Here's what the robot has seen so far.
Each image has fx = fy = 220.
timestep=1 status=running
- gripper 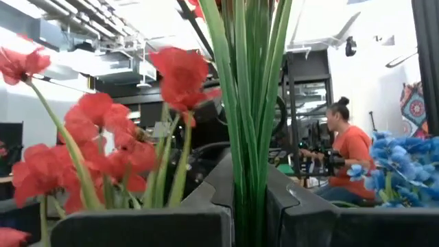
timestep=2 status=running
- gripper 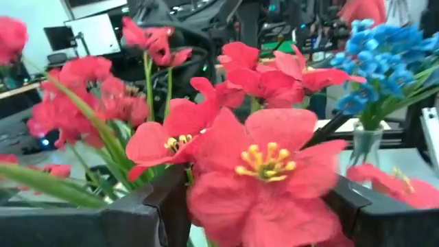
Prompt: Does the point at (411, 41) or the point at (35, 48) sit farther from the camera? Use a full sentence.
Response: Ranking the point at (411, 41) and the point at (35, 48) by depth, the farther comes out as the point at (35, 48).

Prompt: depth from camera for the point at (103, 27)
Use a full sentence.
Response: The estimated depth of the point at (103, 27) from the camera is 4.84 meters.

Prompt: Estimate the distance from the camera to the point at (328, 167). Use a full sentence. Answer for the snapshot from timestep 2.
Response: The z-distance from the camera to the point at (328, 167) is 0.07 meters.

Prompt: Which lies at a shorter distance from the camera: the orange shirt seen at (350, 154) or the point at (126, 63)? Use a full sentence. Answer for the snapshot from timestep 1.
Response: Of the orange shirt seen at (350, 154) and the point at (126, 63), the shallower in depth is the orange shirt seen at (350, 154).

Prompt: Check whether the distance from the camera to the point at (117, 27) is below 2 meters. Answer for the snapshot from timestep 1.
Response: Nope.

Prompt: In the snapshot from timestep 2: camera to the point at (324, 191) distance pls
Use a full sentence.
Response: The point at (324, 191) sits 0.07 meters from the camera.

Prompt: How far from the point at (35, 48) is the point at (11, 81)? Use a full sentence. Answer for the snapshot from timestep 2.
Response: A string stretched from the point at (11, 81) to the point at (35, 48) would measure 1.47 meters.

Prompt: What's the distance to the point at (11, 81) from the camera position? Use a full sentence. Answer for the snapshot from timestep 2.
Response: The camera sees the point at (11, 81) at a depth of 2.93 meters.

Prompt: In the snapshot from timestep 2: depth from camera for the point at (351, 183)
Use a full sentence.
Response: The point at (351, 183) lies at roughly 0.07 meters from the camera.

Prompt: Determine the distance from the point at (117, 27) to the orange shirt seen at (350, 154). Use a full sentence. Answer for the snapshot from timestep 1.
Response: The orange shirt seen at (350, 154) lies at a distance from the point at (117, 27) of about 3.79 meters.

